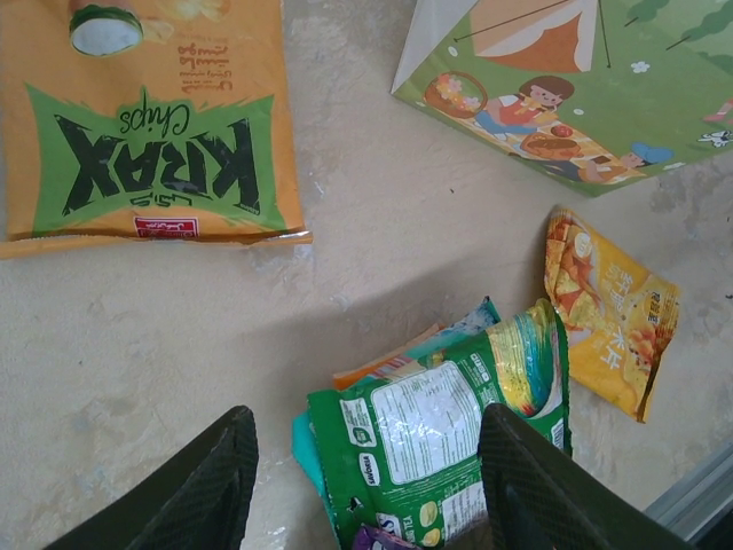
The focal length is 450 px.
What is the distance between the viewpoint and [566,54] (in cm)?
23.9

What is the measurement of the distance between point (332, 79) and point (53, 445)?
28.3 cm

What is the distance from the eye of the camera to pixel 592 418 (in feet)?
1.213

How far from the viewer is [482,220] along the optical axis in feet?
1.160

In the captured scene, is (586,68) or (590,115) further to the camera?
(590,115)

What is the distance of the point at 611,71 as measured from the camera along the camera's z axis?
237 millimetres

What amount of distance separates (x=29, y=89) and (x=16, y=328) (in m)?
0.123

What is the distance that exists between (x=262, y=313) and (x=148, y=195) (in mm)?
95

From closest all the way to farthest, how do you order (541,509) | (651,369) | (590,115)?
(541,509) < (590,115) < (651,369)

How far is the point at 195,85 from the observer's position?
9.59 inches

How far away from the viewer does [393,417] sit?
0.758 feet

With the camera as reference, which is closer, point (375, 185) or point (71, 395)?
point (71, 395)

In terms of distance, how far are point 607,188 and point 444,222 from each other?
15.1 cm

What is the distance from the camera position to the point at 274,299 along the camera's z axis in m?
0.285

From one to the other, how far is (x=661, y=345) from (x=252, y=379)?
13.44 inches

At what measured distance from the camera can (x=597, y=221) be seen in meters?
0.401

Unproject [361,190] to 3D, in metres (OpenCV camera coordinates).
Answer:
(0.000, -0.058, 0.317)

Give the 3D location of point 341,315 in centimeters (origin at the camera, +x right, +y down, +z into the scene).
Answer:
(-1.3, 2.9, 30.0)

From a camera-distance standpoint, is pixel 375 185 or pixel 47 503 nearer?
pixel 47 503

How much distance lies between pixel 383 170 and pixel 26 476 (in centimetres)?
27.7

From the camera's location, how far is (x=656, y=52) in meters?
0.216

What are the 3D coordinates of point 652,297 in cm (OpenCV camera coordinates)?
(25.7, 2.2, 39.1)

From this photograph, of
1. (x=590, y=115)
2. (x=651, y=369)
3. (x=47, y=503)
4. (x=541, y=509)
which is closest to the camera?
(x=541, y=509)
